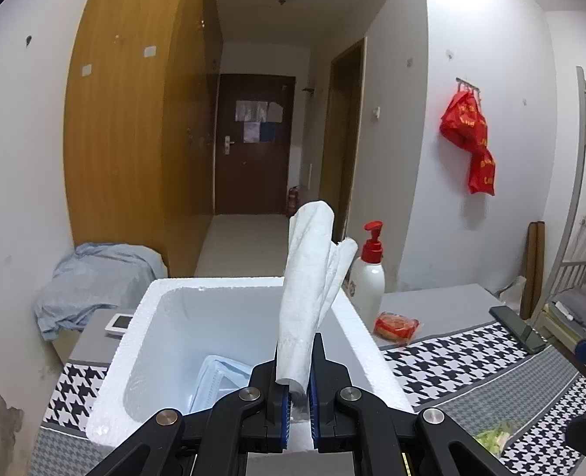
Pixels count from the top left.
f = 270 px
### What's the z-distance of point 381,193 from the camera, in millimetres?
approximately 1655 mm

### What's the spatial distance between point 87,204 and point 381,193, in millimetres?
approximately 1728 mm

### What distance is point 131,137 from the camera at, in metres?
approximately 1.044 m

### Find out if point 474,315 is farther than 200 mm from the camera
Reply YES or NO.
YES

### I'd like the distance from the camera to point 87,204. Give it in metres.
approximately 1.089 m

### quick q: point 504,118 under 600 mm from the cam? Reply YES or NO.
NO

